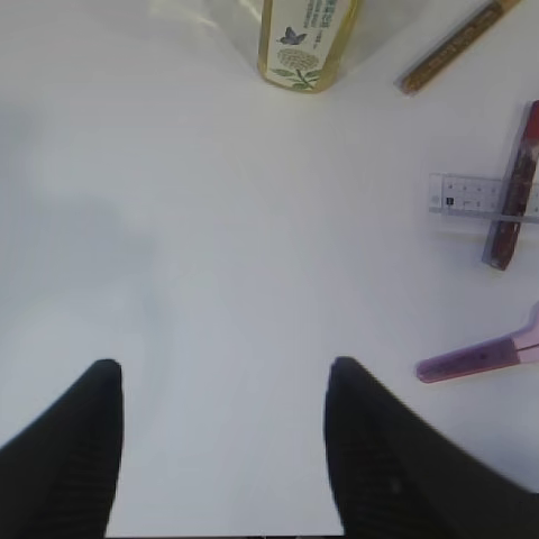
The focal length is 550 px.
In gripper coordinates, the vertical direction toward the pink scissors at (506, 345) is down.
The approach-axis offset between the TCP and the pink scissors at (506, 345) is 0.24 meters.
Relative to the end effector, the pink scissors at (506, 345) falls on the right.
